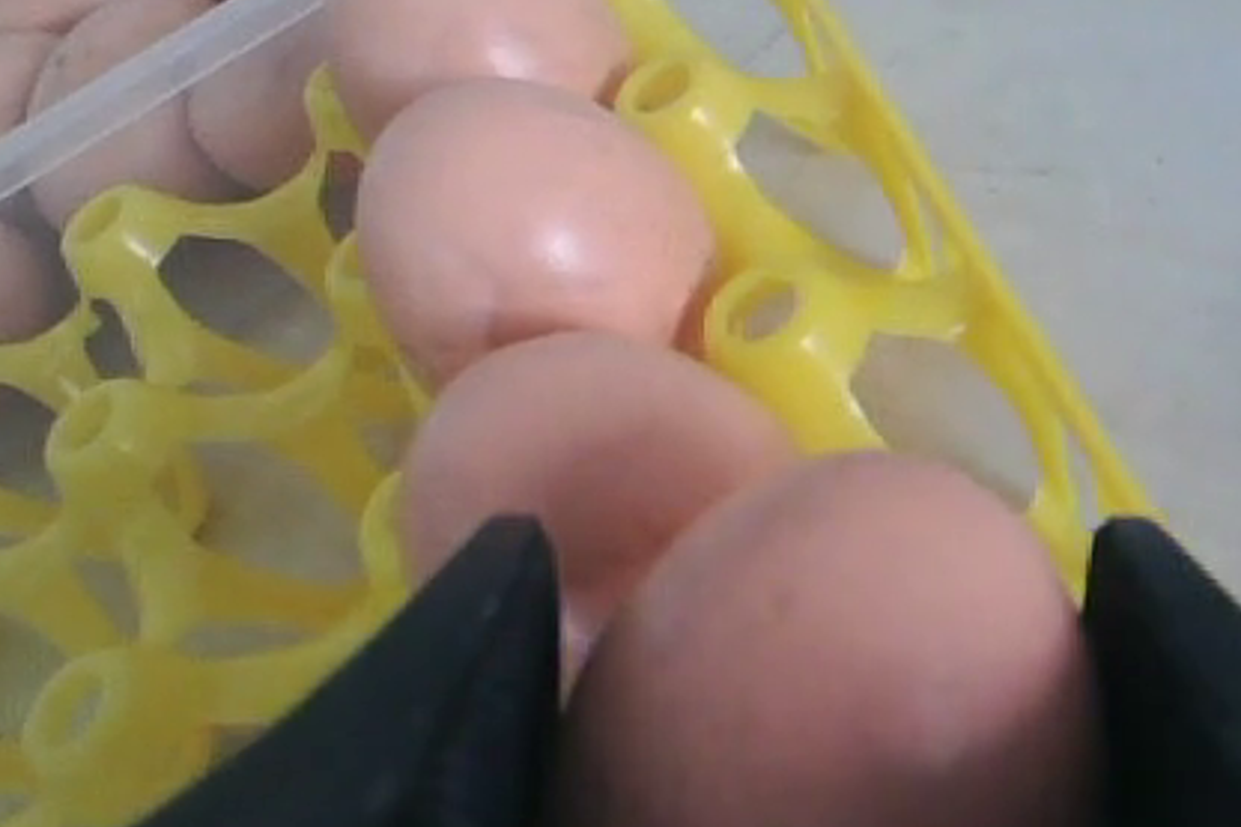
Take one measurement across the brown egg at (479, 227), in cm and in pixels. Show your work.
True size: about 4.1 cm
Opposite edges: (359, 249), (690, 189)
Size in the image = sqrt((690 - 359)^2 + (249 - 189)^2) = 336 px
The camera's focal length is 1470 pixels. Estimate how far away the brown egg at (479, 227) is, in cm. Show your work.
Distance = focal length * true size / size in the image = 1470 * 4.1 / 336 = 17.9 cm
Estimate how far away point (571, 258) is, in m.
0.173
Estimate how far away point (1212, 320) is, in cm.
20.6
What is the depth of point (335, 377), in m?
0.222
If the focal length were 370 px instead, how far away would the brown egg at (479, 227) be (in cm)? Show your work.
Distance = focal length * true size / size in the image = 370 * 4.1 / 336 = 4.5 cm
